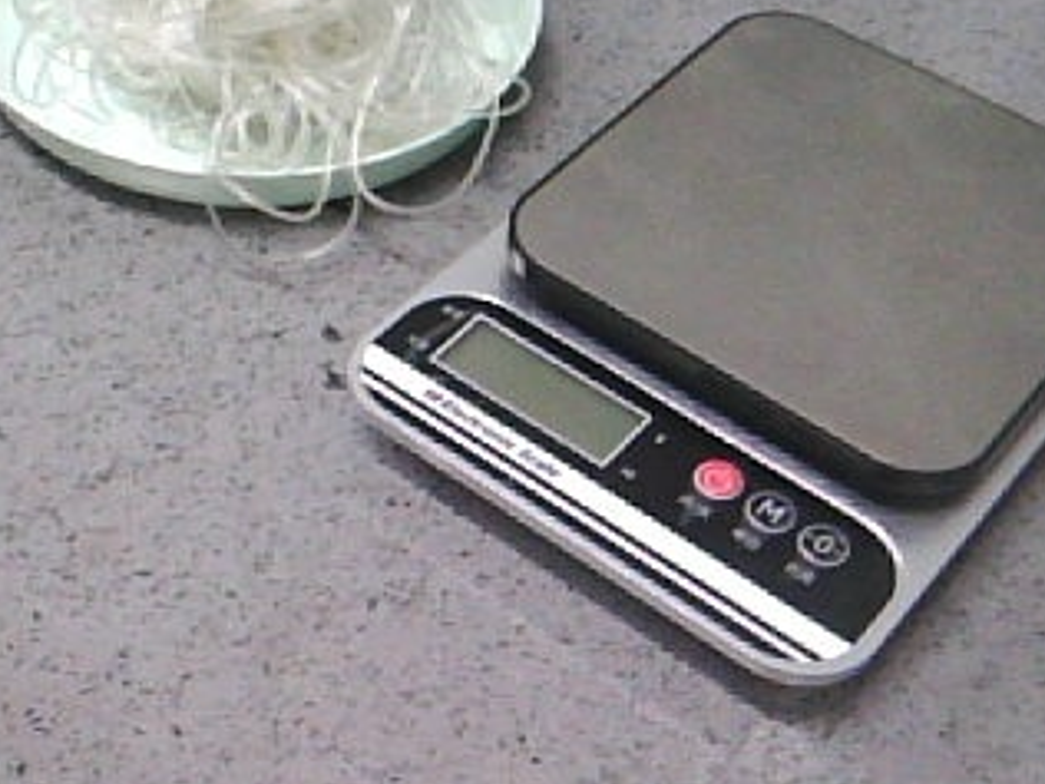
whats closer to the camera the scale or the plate scale
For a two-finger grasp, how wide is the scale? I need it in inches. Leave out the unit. 5.6
